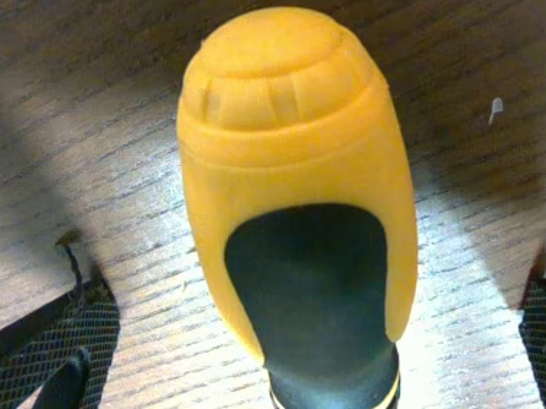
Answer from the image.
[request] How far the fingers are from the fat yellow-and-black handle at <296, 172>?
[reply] 54mm
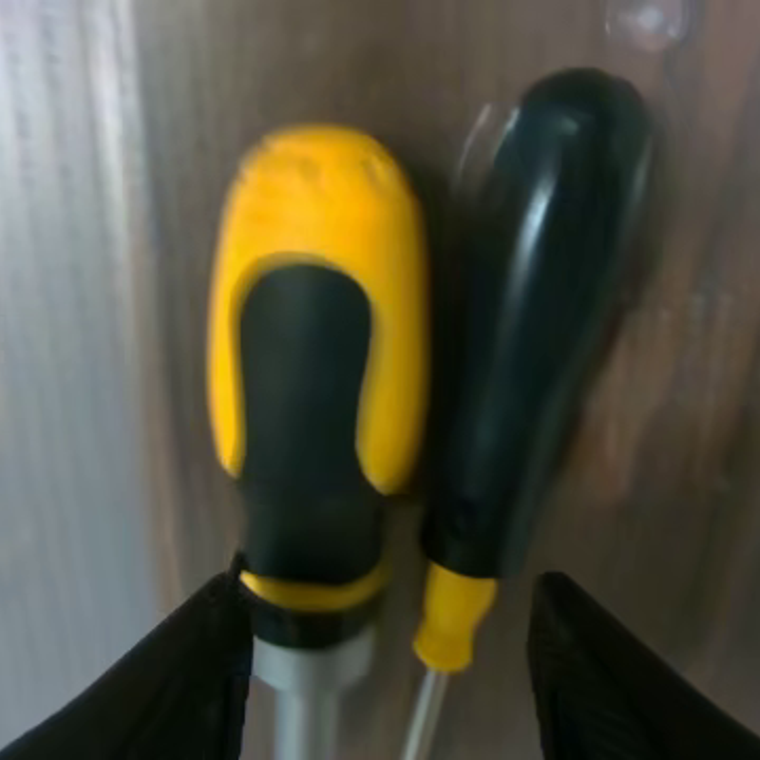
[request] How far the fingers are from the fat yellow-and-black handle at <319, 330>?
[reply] 42mm
